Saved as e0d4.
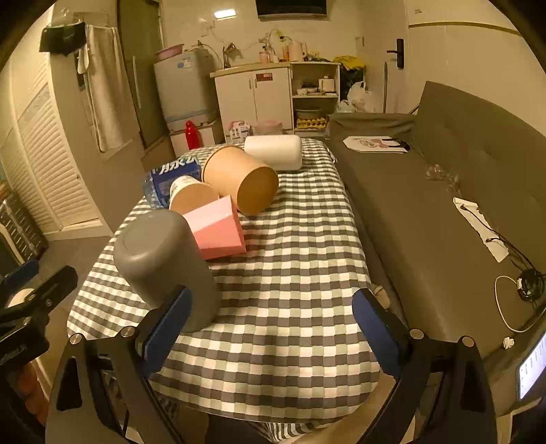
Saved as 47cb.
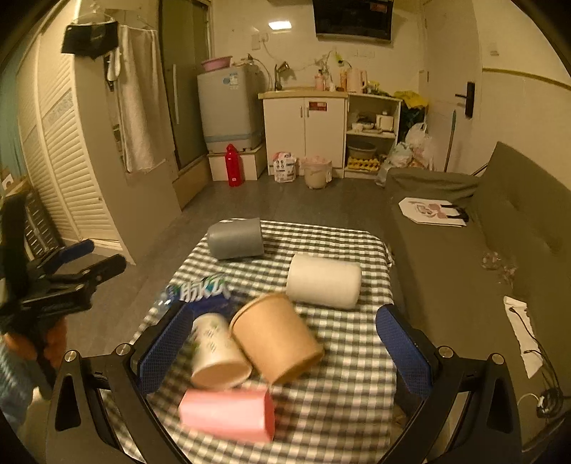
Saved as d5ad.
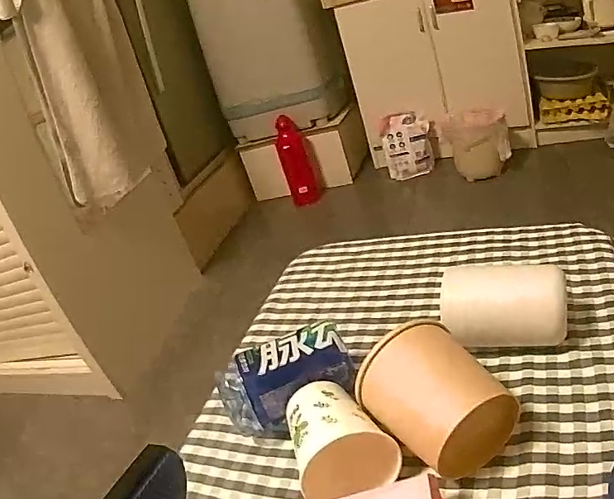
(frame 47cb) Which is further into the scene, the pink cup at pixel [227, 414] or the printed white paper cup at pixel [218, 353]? The more distant is the printed white paper cup.
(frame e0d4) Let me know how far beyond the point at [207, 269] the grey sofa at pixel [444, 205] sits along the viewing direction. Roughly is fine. Roughly 0.41 m.
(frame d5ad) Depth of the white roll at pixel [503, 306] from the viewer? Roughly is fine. I'd estimate 0.38 m.
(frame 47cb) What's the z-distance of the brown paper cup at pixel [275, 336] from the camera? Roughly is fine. That's 0.22 m.
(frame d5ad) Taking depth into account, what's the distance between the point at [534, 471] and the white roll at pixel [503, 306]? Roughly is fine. My estimate is 0.14 m.
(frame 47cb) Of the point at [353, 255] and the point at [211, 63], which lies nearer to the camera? Closer: the point at [353, 255]
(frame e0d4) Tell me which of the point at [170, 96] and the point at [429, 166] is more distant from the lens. The point at [170, 96] is the farther one.
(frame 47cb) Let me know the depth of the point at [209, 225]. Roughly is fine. The camera is 1.43 m from the point at [209, 225].
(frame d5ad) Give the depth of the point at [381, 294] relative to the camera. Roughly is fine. Maybe 0.54 m.
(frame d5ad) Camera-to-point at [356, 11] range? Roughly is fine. It's 1.87 m away.
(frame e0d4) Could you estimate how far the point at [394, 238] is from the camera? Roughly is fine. It's about 0.53 m away.
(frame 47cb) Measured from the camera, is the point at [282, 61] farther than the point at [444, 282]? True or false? true
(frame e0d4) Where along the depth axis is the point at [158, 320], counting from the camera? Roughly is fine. 0.07 m, roughly.
